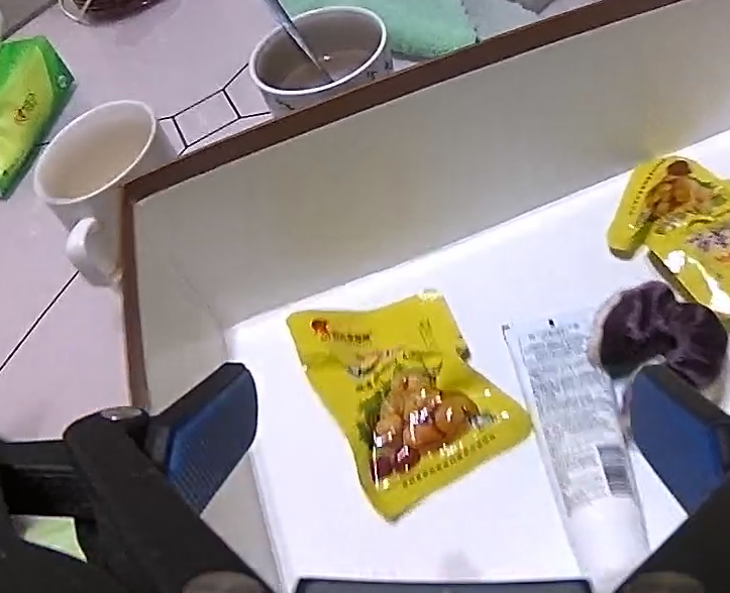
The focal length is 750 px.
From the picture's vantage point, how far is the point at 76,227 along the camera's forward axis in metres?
0.386

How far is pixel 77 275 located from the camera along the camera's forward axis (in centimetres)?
47.4

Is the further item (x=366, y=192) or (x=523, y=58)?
(x=366, y=192)

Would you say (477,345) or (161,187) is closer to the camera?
(161,187)

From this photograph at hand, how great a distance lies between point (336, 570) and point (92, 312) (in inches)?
9.21

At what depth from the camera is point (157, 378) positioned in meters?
0.275

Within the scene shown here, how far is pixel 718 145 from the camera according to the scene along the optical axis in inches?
15.18

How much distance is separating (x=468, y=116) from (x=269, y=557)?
21.8 centimetres

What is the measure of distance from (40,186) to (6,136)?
18.4 centimetres

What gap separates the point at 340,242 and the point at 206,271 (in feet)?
0.224

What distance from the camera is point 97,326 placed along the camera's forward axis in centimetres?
44.2

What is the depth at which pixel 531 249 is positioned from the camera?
1.250 ft

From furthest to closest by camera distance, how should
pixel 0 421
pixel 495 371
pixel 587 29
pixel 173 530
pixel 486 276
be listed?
pixel 0 421, pixel 486 276, pixel 495 371, pixel 587 29, pixel 173 530

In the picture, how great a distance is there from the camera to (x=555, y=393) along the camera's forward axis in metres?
0.318

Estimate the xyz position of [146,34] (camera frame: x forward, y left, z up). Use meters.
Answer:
(0.636, 0.203, 0.232)

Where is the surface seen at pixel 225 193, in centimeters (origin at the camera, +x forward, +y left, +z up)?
(33.2, 6.3, 4.5)

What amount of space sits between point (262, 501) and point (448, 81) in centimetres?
20.9

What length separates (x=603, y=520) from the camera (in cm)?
26.9

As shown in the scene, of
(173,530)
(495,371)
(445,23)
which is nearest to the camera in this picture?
(173,530)

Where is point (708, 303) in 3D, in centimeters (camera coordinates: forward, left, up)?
(31.9, -15.6, -0.6)

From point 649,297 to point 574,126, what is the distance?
99mm

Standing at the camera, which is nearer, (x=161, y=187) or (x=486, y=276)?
(x=161, y=187)

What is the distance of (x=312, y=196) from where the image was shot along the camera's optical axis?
34.7 cm
